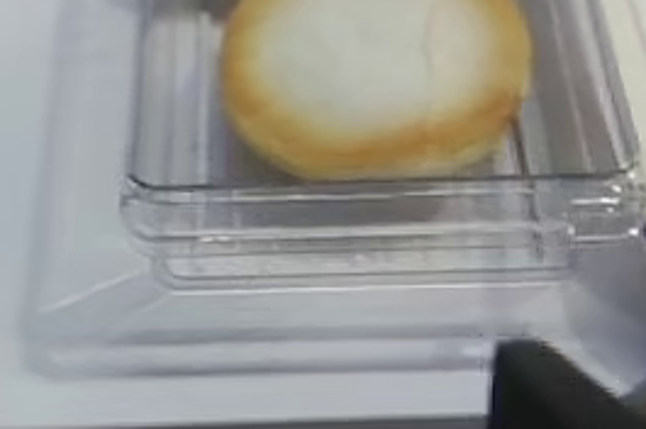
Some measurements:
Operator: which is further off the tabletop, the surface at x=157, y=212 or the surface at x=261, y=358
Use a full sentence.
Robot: The one that's higher is the surface at x=157, y=212.
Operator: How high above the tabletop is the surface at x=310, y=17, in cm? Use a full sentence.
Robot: Relative to the tabletop, the height of the surface at x=310, y=17 is 4 cm.
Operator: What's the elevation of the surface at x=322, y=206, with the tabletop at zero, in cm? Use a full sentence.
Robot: Measured up from the tabletop, the surface at x=322, y=206 is at 5 cm.
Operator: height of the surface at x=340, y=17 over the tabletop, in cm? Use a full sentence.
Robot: The surface at x=340, y=17 is 4 cm above the tabletop.
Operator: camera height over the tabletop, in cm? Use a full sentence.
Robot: The camera is 29 cm above the tabletop.
